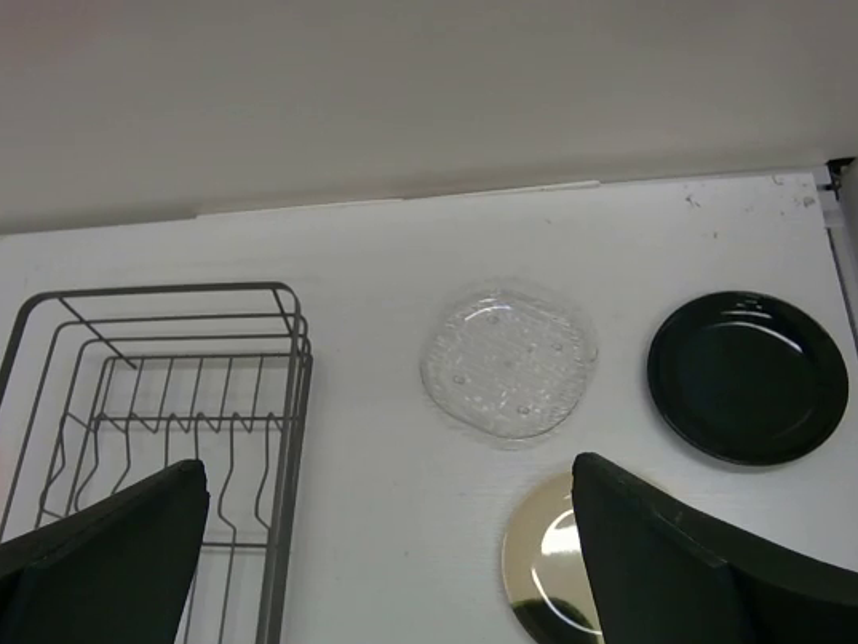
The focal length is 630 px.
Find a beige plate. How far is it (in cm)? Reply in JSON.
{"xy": [547, 587], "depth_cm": 48.2}
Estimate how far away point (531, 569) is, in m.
0.490
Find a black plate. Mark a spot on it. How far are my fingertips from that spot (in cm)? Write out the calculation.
Where the fingertips would meet: at (388, 469), depth ≈ 14.9 cm
Black plate: at (746, 371), depth ≈ 51.2 cm
Forward = object depth - fingertip depth = 51.2 - 14.9 = 36.3 cm
Right of the fingertips ≈ 28.0 cm
Down from the fingertips ≈ -3.3 cm
Straight-line distance = √(forward² + right² + down²) = √(36.3² + 28.0² + (-3.3)²) = 46.0 cm
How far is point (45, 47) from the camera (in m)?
0.495
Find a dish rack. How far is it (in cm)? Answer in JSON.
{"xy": [125, 382], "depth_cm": 61.6}
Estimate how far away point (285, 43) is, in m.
0.486
